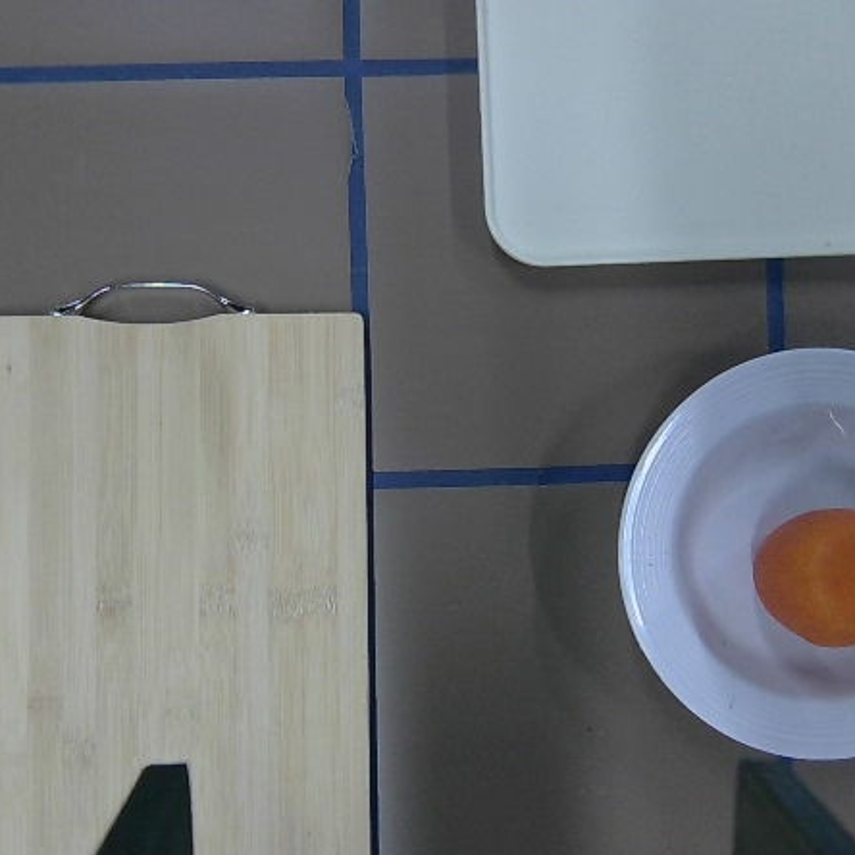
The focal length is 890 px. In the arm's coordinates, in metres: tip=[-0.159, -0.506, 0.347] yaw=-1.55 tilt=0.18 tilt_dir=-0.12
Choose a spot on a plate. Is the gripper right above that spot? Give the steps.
Plate: pixel (798, 432)
Spot straight below the gripper: (399, 603)
Offset right in the image ≈ 0.225 m
Offset up in the image ≈ 0.093 m
Image right, in the arm's axes = (cos(yaw), sin(yaw)) = (cos(-1.55), sin(-1.55)) = (0.021, -1.000)
Image up, in the arm's axes = (-sin(yaw), cos(yaw)) = (1.000, 0.021)
Move = offset right × image right + offset up × image up = 0.225 × (0.021, -1.000) + 0.093 × (1.000, 0.021) = (0.098, -0.223) m
Target = tip + move = (-0.159, -0.506) + (0.098, -0.223) = (-0.061, -0.729) m
Distance to move = √(0.098² + (-0.223)²) = 0.244 m
Lined up (within 0.02 m)? 0.244 ≥ 0.02, so no
